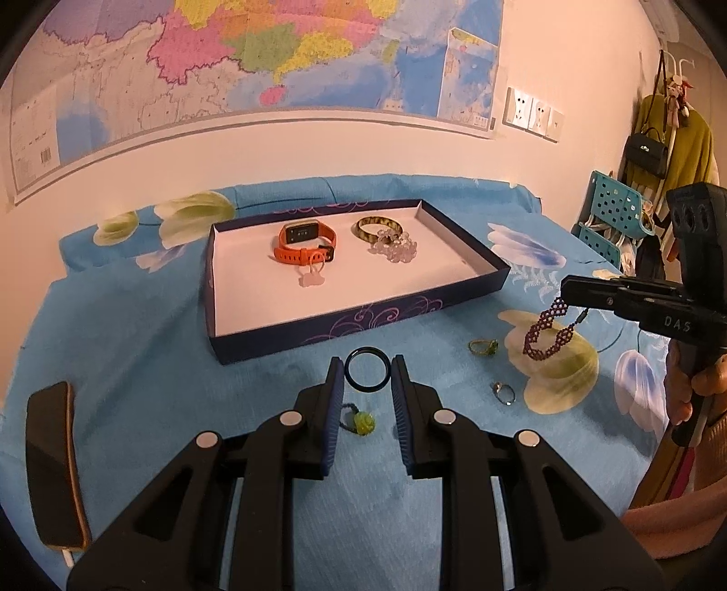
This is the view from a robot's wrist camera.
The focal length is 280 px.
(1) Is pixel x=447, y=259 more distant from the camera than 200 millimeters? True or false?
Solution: True.
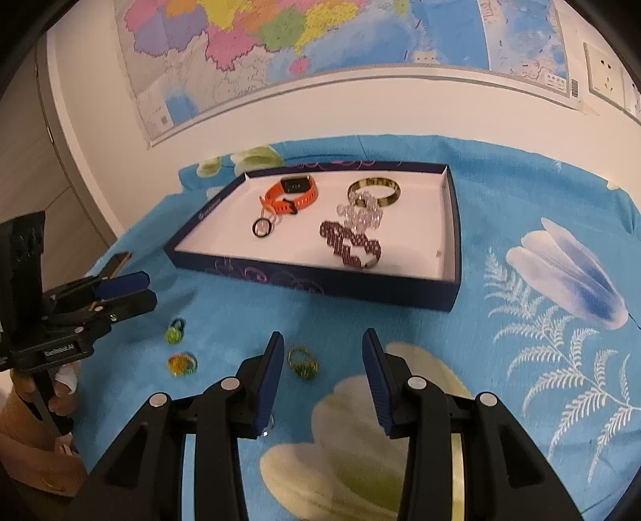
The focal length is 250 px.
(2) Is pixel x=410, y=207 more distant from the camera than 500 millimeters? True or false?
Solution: False.
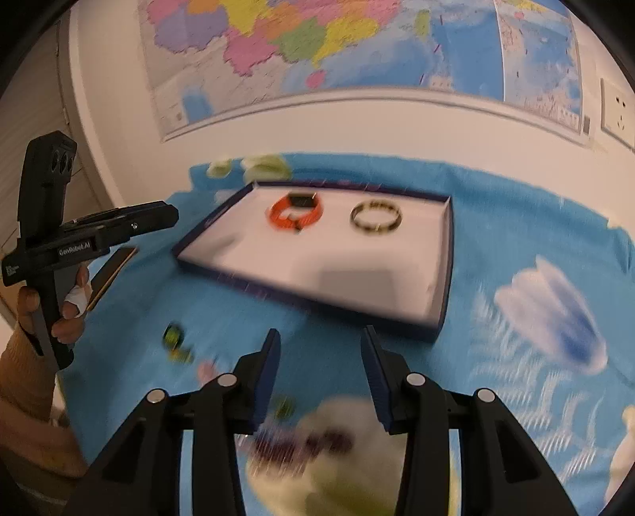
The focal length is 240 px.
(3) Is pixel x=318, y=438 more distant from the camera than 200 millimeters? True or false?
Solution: False.
